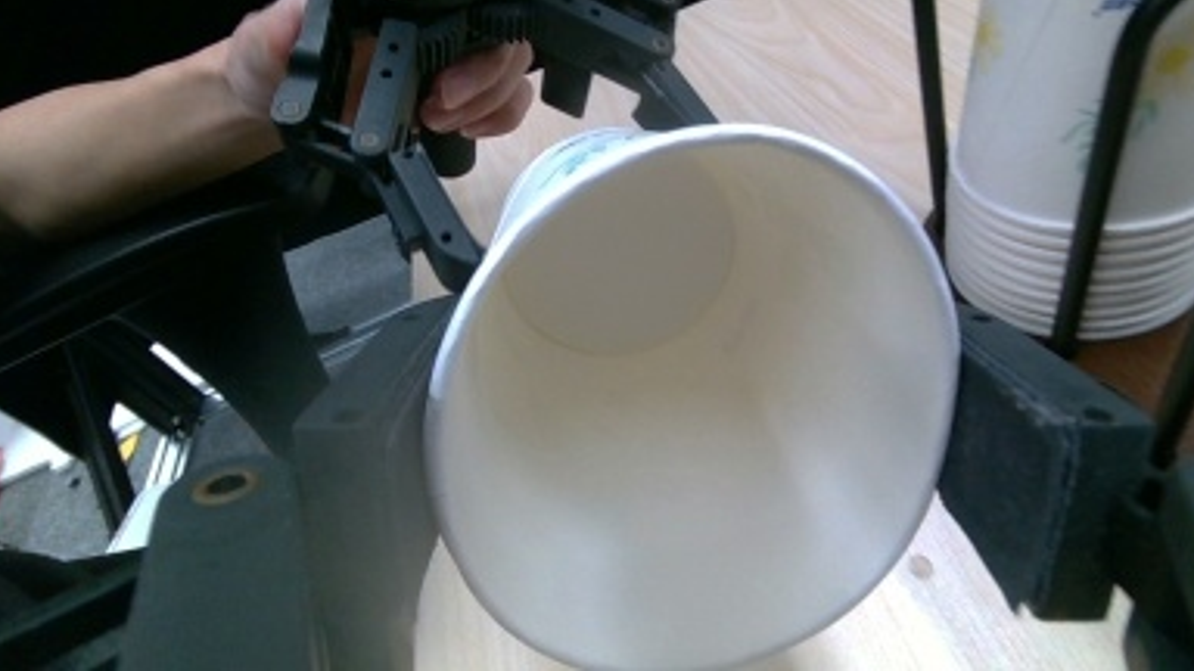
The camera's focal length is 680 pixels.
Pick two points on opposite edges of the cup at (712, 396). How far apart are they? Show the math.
Actual size ≈ 6.2 cm
Edges: (430, 396), (953, 396)
Size in the image = 953 - 430 = 523 px
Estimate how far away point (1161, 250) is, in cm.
17.3
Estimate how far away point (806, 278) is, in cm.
11.2
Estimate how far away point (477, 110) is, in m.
0.25
